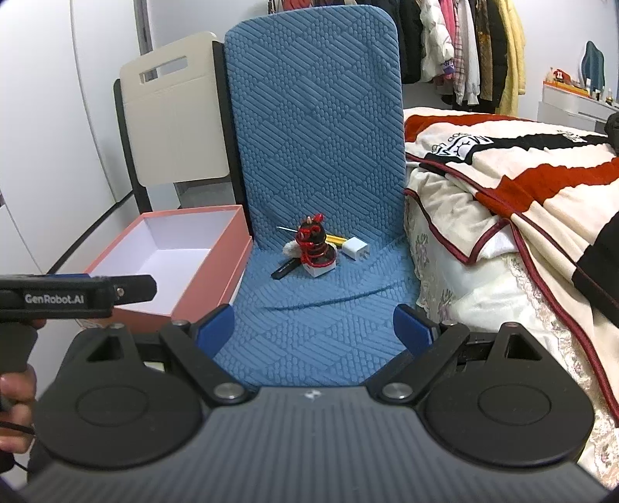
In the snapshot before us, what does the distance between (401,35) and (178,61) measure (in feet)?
4.232

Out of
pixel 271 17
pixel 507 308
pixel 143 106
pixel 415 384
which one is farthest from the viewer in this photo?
pixel 143 106

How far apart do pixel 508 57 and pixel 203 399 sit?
1.694 metres

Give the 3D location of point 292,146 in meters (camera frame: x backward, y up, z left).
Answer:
(-0.558, 0.212, 0.048)

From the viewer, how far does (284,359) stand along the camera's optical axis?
448 millimetres

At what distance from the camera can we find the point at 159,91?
19.72 inches

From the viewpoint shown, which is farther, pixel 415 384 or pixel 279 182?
pixel 279 182

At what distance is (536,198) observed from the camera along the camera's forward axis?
34.5 cm

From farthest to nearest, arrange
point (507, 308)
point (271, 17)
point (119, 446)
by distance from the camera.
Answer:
point (271, 17)
point (507, 308)
point (119, 446)

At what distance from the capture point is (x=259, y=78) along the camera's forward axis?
0.497 m

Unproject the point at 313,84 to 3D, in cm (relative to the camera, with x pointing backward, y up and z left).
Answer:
(-50.6, 33.0, 0.3)

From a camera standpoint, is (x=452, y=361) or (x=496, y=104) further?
(x=496, y=104)

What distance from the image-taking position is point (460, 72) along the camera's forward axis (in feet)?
3.640

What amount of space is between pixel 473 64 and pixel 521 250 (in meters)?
1.303

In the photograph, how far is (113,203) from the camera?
76.8 centimetres

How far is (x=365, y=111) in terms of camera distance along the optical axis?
53.0 centimetres

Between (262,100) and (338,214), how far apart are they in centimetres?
28.9

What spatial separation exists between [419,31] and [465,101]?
46.6 cm

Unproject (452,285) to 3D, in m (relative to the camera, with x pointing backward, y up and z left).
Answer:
(-0.378, -0.051, -0.197)

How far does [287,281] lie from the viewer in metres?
0.557

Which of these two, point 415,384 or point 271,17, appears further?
point 271,17

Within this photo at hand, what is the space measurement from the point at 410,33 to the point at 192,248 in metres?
1.510

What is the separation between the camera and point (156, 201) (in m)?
0.922
